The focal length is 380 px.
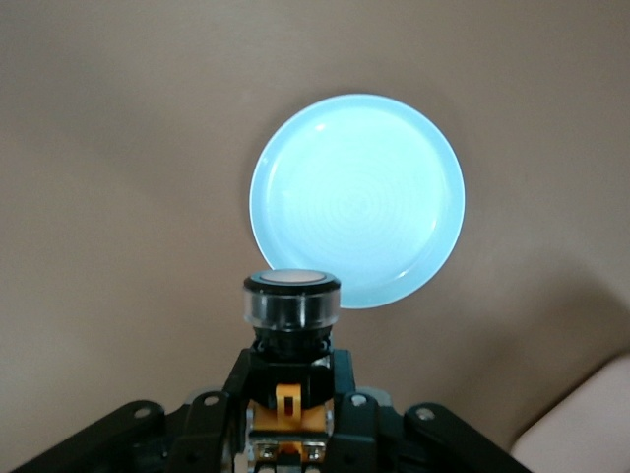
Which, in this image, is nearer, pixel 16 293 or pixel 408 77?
pixel 408 77

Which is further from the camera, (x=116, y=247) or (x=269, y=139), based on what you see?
(x=116, y=247)

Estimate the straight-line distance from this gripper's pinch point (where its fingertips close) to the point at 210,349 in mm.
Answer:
245

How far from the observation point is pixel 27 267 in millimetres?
363

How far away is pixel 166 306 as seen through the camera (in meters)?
0.373

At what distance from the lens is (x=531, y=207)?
34.8 cm

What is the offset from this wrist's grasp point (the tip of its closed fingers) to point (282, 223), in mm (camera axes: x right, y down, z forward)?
(-22, -78, 183)

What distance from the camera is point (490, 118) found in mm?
330

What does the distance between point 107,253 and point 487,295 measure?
1.202ft

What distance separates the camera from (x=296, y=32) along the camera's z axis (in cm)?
31.4

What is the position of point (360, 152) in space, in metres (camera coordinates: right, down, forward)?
(0.037, -0.077, 0.333)

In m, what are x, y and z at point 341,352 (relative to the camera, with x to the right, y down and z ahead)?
(0.010, 0.046, 0.159)

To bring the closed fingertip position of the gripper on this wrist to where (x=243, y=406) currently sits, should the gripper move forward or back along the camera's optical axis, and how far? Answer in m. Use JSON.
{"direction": "back", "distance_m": 0.034}

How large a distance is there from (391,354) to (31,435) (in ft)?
1.297

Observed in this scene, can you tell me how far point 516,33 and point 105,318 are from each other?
1.491ft

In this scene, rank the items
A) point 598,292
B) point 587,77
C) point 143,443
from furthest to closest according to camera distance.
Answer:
point 598,292 > point 587,77 > point 143,443

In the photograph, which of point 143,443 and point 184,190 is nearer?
point 143,443

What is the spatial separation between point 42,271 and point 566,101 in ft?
1.652

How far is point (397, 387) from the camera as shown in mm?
393

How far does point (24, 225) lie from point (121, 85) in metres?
0.162

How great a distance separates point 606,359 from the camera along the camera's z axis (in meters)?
0.384

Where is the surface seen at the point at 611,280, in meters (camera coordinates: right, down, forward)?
(0.283, 0.038, 0.364)

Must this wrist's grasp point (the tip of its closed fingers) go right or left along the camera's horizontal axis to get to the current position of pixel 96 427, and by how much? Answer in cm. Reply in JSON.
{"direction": "left", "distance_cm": 5.0}

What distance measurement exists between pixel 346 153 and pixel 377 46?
3.57 inches

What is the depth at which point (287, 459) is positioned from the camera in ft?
0.417

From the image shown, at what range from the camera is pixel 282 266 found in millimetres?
349

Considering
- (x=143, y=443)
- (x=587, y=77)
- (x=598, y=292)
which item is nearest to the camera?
(x=143, y=443)
